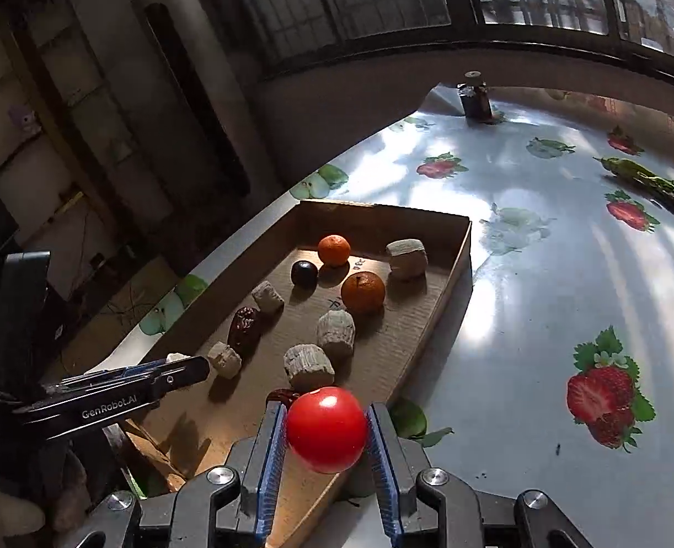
Give an estimate of the distance between the spot at pixel (531, 413) and the spot at pixel (345, 491). (in centimeters) A rough figure will do. Leave out the unit.
13
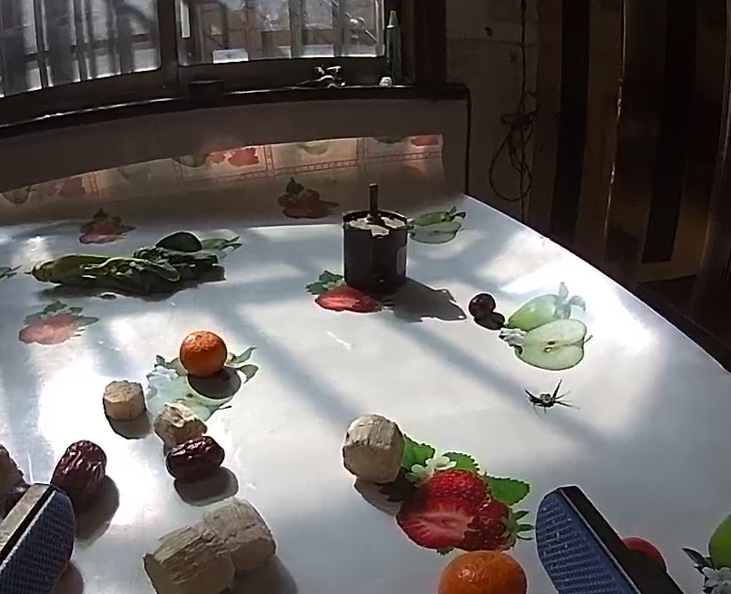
Give an estimate of the distance between the spot at pixel (225, 448) and the spot at pixel (240, 105). (in centimeters) A rough figure will do. Leave out the unit.
114
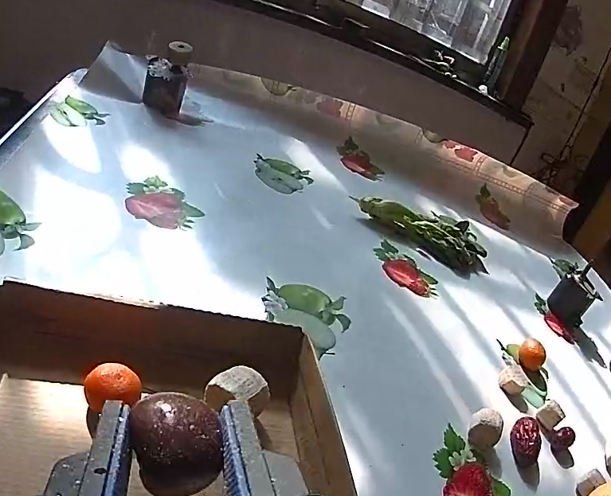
Give an estimate of the distance between the spot at pixel (573, 361) and the spot at pixel (583, 359). (in centimeters) A rough figure will do. Leave out the unit.
3
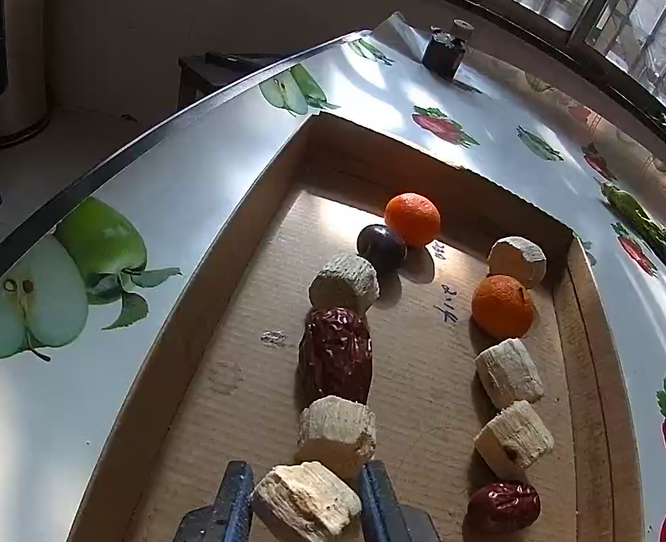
Give an estimate of the distance between the spot at pixel (267, 88) and the spot at pixel (279, 521). (in centimeters) A rough figure will do. Leave out the unit.
30
